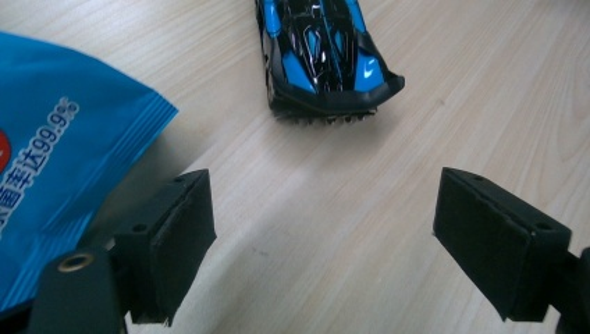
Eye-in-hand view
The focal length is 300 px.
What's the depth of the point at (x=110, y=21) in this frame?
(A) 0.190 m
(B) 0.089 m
A
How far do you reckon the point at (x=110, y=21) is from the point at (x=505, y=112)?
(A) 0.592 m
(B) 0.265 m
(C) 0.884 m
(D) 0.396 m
B
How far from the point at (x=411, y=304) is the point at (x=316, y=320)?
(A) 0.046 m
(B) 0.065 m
A
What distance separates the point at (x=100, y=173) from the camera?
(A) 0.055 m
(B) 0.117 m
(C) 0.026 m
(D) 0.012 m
B
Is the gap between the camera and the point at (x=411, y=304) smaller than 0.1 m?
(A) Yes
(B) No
B
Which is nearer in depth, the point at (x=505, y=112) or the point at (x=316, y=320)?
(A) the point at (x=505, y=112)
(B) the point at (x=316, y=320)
B
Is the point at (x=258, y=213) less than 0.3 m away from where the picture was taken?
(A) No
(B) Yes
B
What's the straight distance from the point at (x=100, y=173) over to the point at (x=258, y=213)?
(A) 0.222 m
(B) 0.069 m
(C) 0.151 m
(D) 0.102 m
B
